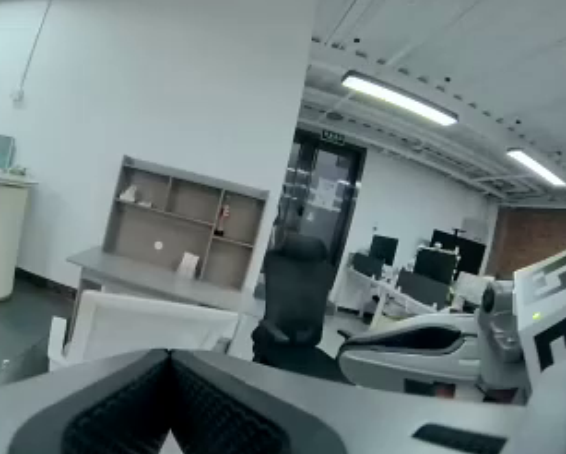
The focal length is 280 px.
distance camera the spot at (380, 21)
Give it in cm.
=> 207.5 cm
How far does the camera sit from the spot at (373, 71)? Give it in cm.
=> 269.9 cm
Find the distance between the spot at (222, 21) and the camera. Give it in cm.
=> 158.2 cm
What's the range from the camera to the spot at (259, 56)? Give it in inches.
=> 65.6 in
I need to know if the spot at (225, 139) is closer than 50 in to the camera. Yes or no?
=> No
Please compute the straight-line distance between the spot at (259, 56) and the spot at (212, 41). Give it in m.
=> 0.318 m
